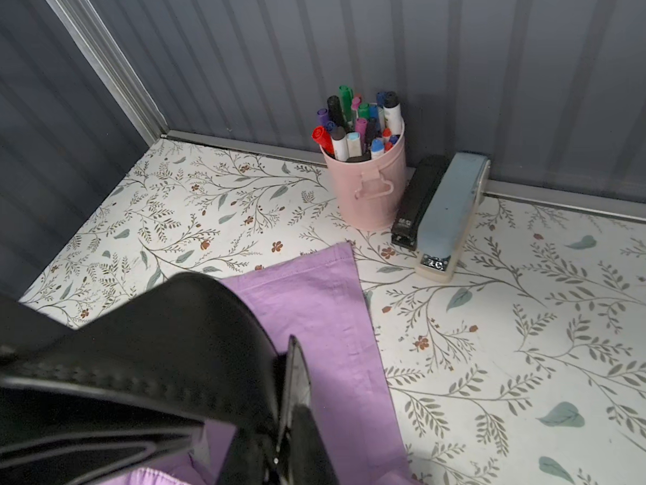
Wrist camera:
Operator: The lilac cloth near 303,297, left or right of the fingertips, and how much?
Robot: 2cm to the right
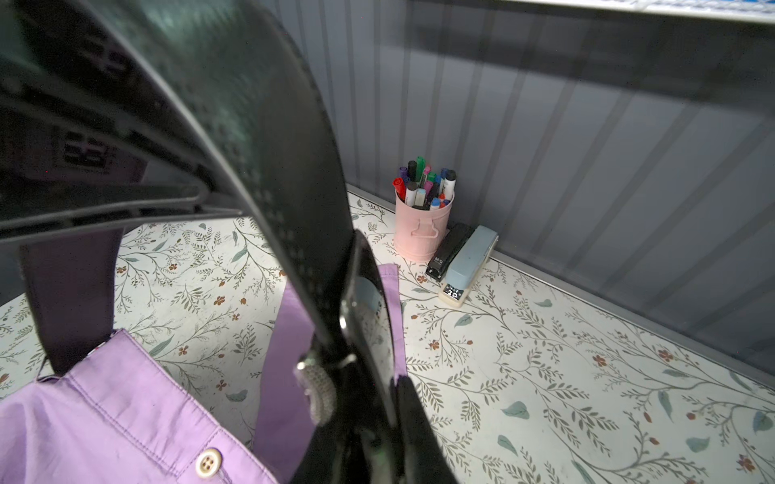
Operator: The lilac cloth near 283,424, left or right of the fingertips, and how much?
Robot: 11cm to the left
